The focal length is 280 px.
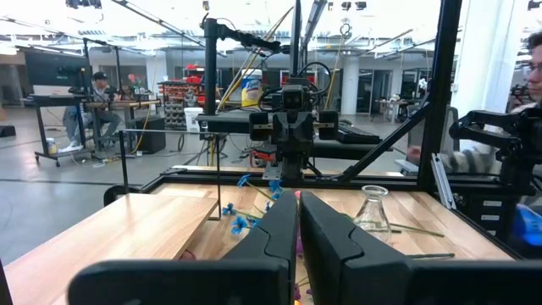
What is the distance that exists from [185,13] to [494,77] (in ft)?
14.936

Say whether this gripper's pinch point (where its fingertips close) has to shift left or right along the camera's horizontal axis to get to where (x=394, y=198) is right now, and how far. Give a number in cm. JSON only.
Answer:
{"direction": "right", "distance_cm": 34.1}

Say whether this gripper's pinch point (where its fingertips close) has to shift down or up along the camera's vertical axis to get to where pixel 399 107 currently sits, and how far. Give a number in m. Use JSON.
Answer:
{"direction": "up", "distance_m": 0.757}

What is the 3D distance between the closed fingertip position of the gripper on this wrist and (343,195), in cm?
75.4

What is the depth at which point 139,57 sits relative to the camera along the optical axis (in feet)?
15.502

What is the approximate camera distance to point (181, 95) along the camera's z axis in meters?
4.574

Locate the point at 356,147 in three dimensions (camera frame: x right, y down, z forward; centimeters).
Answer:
(34.8, -3.2, 115.5)

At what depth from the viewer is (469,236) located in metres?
0.598

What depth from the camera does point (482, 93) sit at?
3508mm

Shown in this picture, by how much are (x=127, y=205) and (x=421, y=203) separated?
2.456 ft

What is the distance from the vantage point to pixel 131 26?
14.765 ft

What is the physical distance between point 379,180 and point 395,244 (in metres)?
0.386

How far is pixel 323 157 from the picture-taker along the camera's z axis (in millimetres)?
1183

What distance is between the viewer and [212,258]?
0.516 meters

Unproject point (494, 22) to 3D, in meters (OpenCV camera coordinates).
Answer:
(2.694, -1.623, 3.310)

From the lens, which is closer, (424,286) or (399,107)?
(424,286)

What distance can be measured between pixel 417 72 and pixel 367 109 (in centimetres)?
94.9

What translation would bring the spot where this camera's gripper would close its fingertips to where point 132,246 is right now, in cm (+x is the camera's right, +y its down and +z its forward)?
(-23.7, 12.7, 32.9)

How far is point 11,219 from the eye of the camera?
2.329 m

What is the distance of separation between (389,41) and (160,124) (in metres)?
3.872

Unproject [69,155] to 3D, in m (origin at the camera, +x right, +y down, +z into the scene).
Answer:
(-2.989, 0.000, 3.967)

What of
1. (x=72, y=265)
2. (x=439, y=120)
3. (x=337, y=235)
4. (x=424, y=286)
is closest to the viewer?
(x=424, y=286)

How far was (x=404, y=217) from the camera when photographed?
2.243ft

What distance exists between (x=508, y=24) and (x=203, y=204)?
4.337m

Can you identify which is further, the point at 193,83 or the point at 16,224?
the point at 193,83

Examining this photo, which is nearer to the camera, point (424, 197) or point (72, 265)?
point (72, 265)

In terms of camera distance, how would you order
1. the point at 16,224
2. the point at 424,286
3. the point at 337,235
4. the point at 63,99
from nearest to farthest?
the point at 424,286
the point at 337,235
the point at 16,224
the point at 63,99
